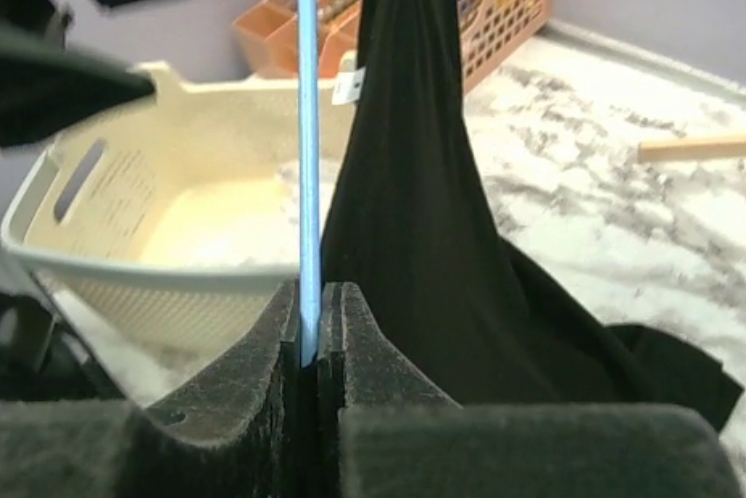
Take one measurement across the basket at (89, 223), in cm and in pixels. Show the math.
Physical size ≈ 29.8 cm
Opposite edges: (102, 317), (255, 79)
Size in the image = √((255 - 102)² + (317 - 79)²) = 283 px
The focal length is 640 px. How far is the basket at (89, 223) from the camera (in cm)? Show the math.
Depth = focal length × physical size / size in the image = 640 × 29.8 / 283 = 67.4 cm
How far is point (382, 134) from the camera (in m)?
0.202
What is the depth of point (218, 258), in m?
0.702
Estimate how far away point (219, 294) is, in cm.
52.7
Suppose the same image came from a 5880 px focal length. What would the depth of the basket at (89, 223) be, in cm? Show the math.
Depth = focal length × physical size / size in the image = 5880 × 29.8 / 283 = 619.2 cm
